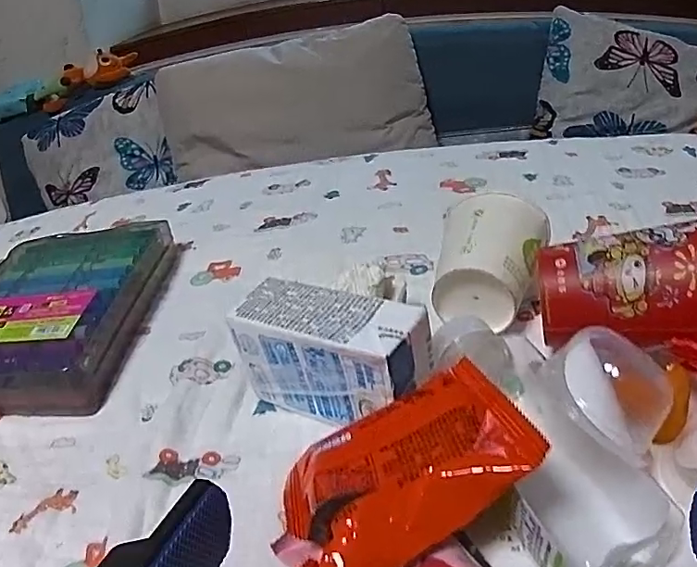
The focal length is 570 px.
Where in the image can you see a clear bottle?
(596,510)

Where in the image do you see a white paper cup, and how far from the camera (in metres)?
(490, 259), 0.328 metres

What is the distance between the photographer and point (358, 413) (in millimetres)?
290

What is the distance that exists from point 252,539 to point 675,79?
128.8 centimetres

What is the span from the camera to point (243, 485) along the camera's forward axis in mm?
286

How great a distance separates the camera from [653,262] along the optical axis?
10.06 inches

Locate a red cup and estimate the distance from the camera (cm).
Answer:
(647, 280), 25.5 cm

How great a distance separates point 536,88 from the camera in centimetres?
123.5

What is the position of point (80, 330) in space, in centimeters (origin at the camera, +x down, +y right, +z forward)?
(2.9, -19.1, 37.1)

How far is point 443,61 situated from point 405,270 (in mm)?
979

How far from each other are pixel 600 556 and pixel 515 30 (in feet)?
4.179

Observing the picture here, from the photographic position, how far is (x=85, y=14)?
4.605ft

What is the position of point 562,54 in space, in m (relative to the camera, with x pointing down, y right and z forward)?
(-0.531, 0.463, 1.159)

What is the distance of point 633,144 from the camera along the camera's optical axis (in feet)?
1.943

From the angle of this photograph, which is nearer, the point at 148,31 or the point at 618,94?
the point at 618,94

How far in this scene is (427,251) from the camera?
449 millimetres

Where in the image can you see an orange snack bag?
(416,477)

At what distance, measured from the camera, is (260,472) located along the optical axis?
29.1 centimetres

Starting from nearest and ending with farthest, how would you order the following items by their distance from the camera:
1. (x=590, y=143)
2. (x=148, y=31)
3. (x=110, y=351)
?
(x=110, y=351), (x=590, y=143), (x=148, y=31)

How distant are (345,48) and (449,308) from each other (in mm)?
982

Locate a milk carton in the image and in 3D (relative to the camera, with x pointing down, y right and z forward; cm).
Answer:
[328,347], at (3.1, -1.0, 27.4)

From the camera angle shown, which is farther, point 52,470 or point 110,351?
point 110,351
